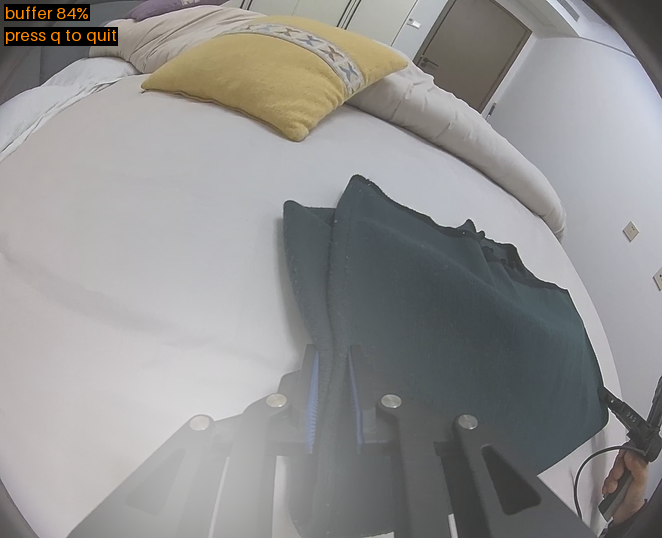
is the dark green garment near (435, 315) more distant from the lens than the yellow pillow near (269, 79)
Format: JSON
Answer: {"answer": false}
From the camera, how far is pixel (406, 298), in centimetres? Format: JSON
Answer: {"answer_cm": 15}
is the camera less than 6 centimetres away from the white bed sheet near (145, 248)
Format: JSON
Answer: {"answer": false}
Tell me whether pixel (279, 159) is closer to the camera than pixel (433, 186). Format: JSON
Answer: {"answer": true}
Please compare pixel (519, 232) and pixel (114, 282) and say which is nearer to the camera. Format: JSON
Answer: {"answer": "pixel (114, 282)"}
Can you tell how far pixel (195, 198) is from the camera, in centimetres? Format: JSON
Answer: {"answer_cm": 17}
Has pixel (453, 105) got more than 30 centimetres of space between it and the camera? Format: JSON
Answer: {"answer": true}
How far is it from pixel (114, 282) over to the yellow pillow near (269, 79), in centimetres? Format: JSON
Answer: {"answer_cm": 33}
